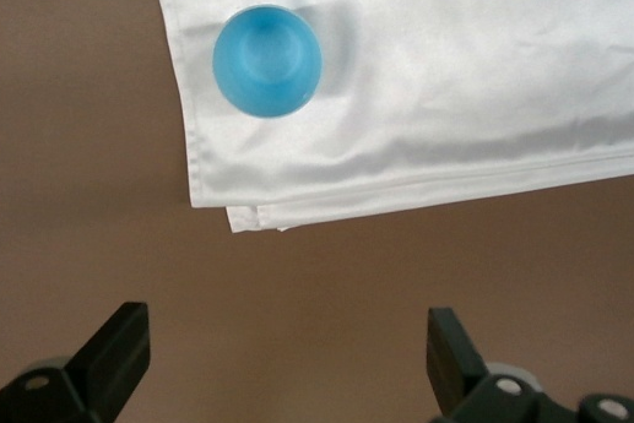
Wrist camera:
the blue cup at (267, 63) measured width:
7 cm
